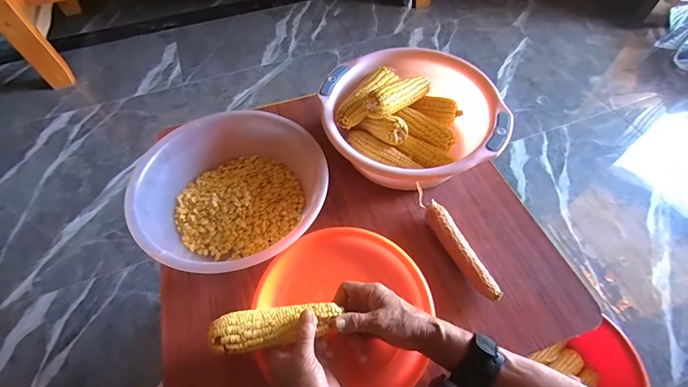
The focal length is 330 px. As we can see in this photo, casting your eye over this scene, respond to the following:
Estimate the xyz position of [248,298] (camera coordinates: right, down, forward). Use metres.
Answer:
(-0.135, 0.148, 0.471)

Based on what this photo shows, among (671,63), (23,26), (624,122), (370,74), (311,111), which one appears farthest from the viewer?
(671,63)

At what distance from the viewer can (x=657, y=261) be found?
3.507 ft

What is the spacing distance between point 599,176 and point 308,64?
1288mm

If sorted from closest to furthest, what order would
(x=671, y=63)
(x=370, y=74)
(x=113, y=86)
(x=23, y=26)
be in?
(x=370, y=74), (x=23, y=26), (x=113, y=86), (x=671, y=63)

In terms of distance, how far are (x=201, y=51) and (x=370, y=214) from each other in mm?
1415

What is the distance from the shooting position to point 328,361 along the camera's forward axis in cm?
40.1

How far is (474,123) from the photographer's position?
593 millimetres

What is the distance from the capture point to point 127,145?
1230 millimetres

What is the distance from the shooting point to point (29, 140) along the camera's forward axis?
1.202 meters

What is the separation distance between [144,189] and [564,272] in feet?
2.078

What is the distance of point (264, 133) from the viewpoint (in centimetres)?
58.3

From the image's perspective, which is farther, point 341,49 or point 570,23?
point 570,23

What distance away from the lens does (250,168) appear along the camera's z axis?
0.584m

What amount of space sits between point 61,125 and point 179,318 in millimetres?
1234

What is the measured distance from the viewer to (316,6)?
1.793 metres

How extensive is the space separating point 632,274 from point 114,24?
7.784ft

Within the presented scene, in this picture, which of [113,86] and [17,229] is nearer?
[17,229]

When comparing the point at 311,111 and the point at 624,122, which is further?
the point at 624,122

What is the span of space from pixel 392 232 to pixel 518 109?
123.3cm

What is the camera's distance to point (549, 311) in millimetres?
462

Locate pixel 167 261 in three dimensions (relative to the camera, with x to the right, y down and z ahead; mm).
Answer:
(-221, 85, 418)

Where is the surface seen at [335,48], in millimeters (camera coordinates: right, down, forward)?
(-43, -702, 1613)
